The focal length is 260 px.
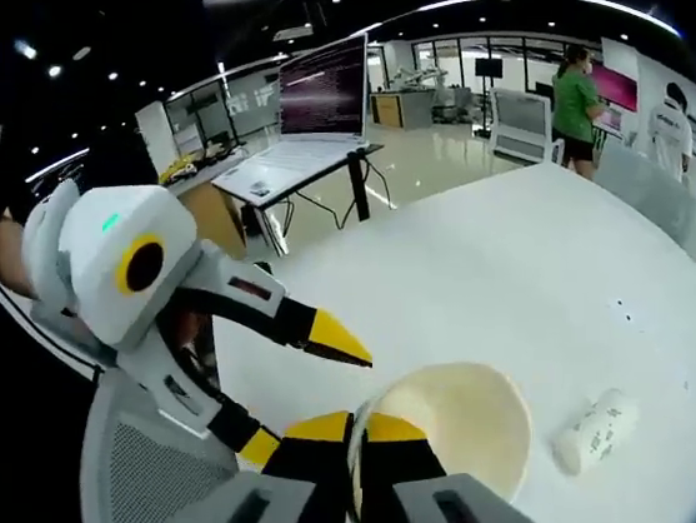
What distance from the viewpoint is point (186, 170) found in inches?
60.60

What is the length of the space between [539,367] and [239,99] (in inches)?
249.83

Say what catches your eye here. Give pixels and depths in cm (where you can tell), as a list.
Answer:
- open laptop (315, 100): 52.9 cm
- tall cup (459, 432)

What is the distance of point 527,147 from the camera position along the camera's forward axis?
135.1 centimetres

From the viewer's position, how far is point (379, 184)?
254.9 centimetres

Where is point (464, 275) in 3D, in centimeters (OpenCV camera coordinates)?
(18.5, 2.1, 39.1)

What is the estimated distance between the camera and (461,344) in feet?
0.98

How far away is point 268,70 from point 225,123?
4.968ft

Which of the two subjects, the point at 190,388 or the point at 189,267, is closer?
the point at 190,388

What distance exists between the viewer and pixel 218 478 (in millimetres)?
203

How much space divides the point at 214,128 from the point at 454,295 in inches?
247.26

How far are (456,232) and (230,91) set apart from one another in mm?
6123

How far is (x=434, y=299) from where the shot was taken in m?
0.36

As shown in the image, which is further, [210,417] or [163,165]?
[163,165]

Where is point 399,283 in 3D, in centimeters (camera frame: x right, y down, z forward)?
(8.0, 3.4, 40.4)

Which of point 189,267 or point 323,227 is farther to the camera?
point 323,227

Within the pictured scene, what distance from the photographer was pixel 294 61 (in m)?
0.53

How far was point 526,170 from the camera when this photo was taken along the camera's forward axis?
2.281 feet
